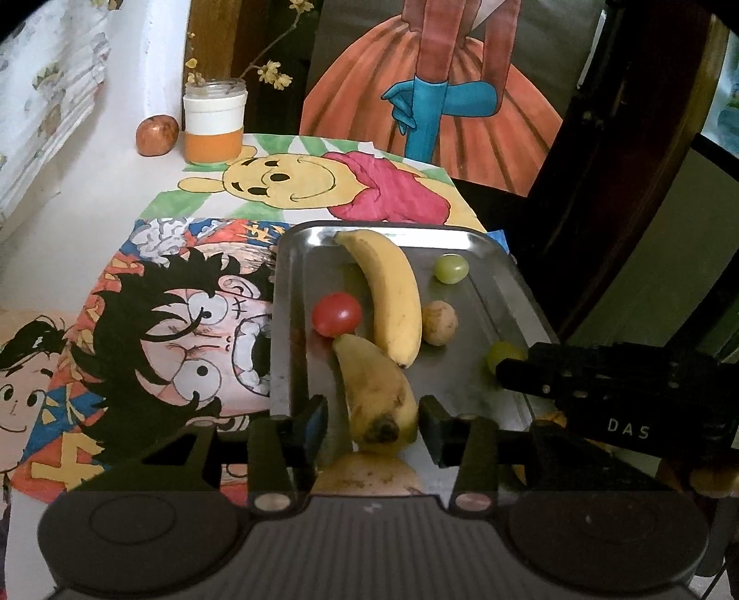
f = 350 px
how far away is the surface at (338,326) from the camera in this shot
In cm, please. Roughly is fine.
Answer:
Close to 21 cm.
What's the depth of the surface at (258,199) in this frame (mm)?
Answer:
I'd say 334 mm.
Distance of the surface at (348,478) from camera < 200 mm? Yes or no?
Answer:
yes
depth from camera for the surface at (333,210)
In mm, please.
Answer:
340 mm, roughly.
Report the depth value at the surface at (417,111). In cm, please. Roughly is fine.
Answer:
Roughly 63 cm.
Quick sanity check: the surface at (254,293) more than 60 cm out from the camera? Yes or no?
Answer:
no
